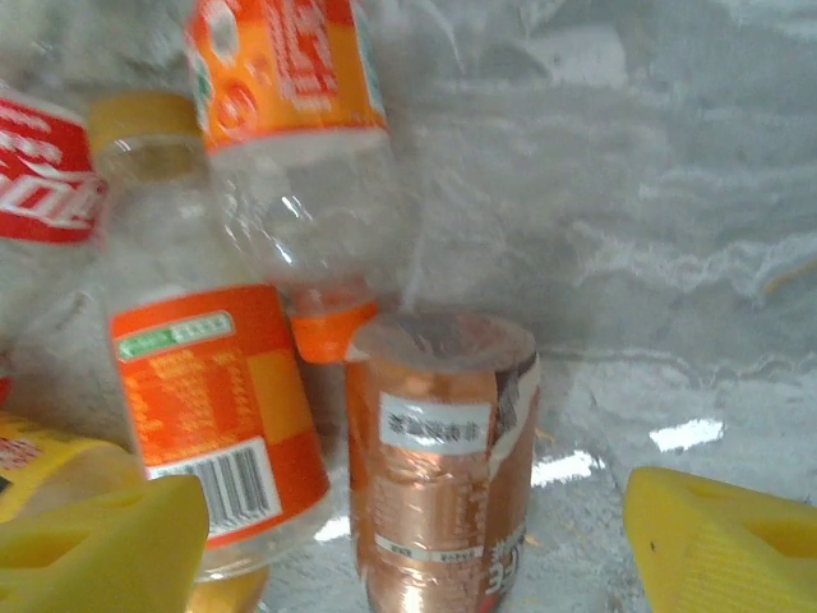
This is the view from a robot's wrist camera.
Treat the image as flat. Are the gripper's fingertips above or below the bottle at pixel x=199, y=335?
The gripper's fingertips appear below the bottle at pixel x=199, y=335 in the image.
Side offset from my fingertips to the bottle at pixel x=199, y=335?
64 mm to the left to line up with the bottle at pixel x=199, y=335.
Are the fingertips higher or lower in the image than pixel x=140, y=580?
The fingertips are higher in the image.
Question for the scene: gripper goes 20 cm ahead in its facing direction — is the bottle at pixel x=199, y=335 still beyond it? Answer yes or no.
No
